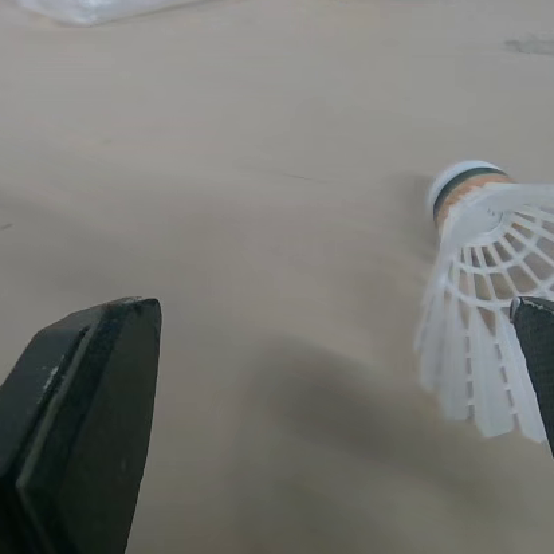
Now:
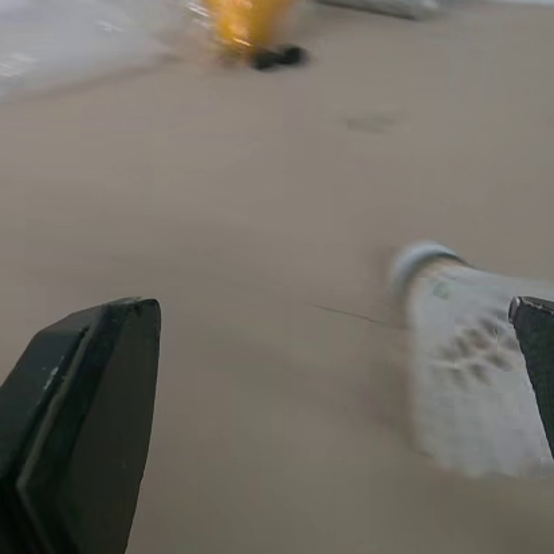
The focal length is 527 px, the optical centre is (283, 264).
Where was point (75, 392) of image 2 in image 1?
on the gripper
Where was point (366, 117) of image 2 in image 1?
[529, 43]
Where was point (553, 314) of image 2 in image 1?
on the gripper
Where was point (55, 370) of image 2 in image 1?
on the gripper
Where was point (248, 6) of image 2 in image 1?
out of view
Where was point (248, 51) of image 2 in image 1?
out of view
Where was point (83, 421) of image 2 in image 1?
on the gripper
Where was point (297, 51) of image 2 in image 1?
out of view
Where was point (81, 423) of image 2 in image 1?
on the gripper
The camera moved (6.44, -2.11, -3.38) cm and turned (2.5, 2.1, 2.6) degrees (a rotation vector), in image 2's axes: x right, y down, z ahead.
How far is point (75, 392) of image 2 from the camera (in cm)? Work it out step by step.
Match in image 1: it moves with the camera, so can't triangulate
Depth ≈ 6.3 cm
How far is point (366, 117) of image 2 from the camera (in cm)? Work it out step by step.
Match in image 1: (529, 43)
Lens distortion: small
With the camera's turn undone = (529, 43) rotated by (-2.5, -2.1, -2.6) degrees = (493, 63)
Parallax in x = 493 - 366 = 127 px
Pixels from centre = 493 - 283 = 210 px
Depth = (focal length × move right - pixels from centre × move ahead) / parallax = (527 × 6.44 - 210 × (-3.38)) / 127 = (3393.88 - (-709.8)) / 127 = 4103.68 / 127 = 32.3 cm
